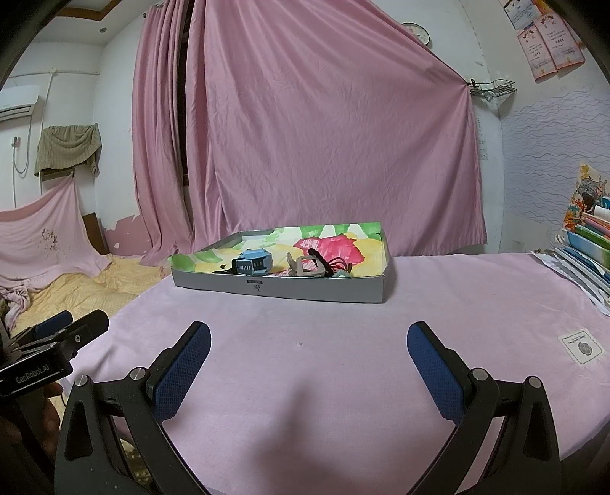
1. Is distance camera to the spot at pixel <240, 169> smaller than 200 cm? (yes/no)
yes
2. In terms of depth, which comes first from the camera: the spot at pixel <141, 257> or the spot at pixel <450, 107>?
Closer: the spot at pixel <450, 107>
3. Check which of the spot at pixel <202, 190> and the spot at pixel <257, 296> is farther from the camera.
I think the spot at pixel <202, 190>.
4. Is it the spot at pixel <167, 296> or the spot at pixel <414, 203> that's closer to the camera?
The spot at pixel <167, 296>, I think.
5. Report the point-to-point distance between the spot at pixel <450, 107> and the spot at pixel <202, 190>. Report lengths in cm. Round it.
roughly 138 cm
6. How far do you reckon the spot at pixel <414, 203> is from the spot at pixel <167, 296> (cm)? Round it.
Looks like 106 cm.
